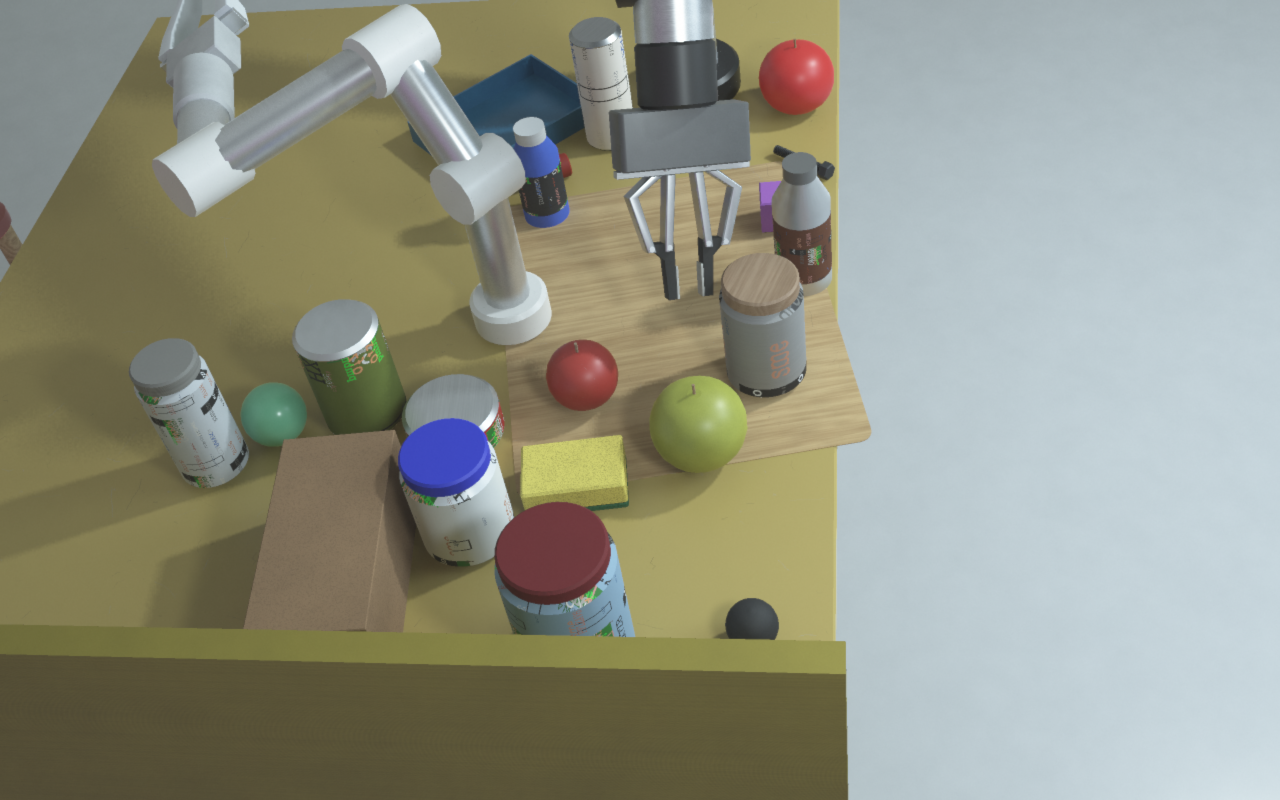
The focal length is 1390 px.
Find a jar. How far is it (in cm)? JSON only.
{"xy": [188, 412], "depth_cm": 114.4}
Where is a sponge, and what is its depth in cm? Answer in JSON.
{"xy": [576, 473], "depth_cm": 113.7}
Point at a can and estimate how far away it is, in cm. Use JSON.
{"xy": [349, 367], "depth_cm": 116.3}
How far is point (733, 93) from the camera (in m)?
1.50
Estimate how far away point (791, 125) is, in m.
1.47
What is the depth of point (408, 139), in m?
1.53
